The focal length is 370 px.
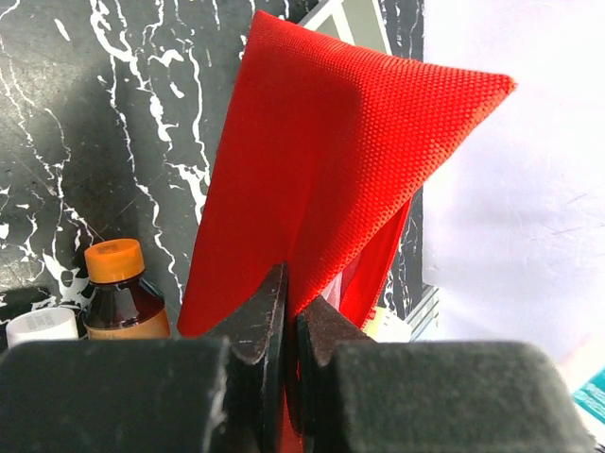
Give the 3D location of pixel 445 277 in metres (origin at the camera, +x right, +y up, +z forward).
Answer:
(0.260, -0.085, 0.642)

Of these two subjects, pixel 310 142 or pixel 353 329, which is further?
pixel 310 142

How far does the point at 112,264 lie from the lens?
0.636ft

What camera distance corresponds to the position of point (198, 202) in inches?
10.59

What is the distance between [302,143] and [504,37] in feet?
1.658

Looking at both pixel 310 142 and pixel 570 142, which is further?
pixel 570 142

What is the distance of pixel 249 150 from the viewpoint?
0.470ft

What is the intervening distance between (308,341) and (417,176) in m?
0.046

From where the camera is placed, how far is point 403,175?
8.9cm

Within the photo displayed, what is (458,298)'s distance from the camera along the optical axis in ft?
2.095

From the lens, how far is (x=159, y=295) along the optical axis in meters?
0.218

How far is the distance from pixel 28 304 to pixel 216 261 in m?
0.117

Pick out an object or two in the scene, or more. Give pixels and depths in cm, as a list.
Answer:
- red cloth [321, 161]: 10.8 cm
- orange cap [114, 261]: 19.4 cm

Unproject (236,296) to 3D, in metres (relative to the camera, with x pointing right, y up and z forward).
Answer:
(-0.024, -0.027, 0.150)

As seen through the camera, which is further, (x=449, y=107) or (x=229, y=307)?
(x=229, y=307)

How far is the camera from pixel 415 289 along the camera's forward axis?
0.621 meters

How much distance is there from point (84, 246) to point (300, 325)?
0.176m

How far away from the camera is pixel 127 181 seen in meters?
0.227
